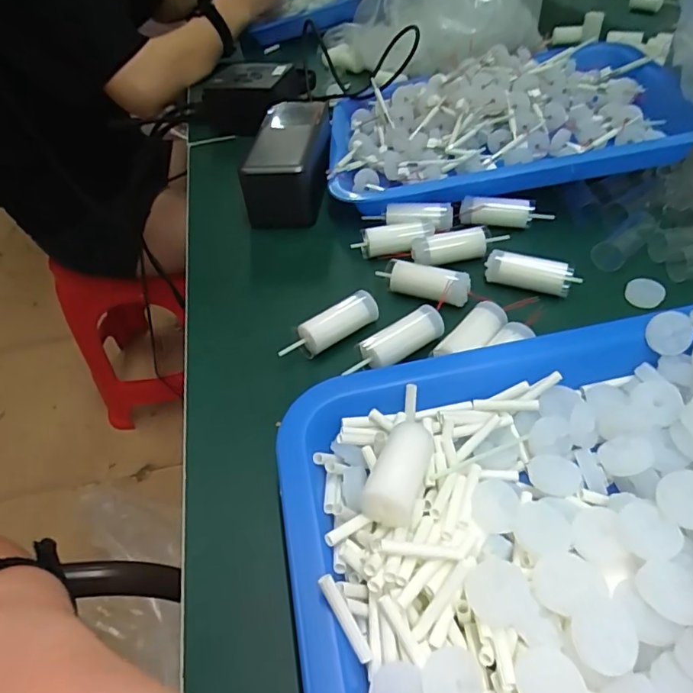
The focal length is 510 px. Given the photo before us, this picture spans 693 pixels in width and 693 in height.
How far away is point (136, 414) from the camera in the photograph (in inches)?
47.63

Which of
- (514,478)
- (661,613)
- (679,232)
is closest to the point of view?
(661,613)

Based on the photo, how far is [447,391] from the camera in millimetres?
249

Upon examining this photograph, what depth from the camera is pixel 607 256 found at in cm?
33.4

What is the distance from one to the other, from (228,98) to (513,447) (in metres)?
0.47

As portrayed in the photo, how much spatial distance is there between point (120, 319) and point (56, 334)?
0.25 meters

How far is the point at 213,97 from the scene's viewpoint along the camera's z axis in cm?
53.6

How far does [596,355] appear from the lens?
256 millimetres

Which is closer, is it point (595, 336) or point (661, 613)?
point (661, 613)

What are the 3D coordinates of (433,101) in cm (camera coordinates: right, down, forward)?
(7.5, -21.2, 43.9)

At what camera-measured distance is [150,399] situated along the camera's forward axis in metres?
1.13

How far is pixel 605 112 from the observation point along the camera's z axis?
409 millimetres

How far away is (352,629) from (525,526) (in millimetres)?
77

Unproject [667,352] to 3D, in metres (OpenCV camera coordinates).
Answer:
(0.159, 0.003, 0.251)

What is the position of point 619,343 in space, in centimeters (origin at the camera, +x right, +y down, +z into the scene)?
(13.7, -0.2, 25.5)

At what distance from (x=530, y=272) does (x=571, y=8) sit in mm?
939

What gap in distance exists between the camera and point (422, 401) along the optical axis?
0.815 feet

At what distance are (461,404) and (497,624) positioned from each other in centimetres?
10.4

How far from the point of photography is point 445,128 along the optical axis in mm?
448

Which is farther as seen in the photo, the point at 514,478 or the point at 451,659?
the point at 514,478

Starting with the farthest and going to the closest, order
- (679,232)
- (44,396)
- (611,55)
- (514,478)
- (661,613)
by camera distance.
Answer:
1. (44,396)
2. (611,55)
3. (679,232)
4. (514,478)
5. (661,613)

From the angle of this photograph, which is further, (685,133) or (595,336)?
(685,133)

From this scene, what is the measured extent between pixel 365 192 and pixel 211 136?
0.24 metres
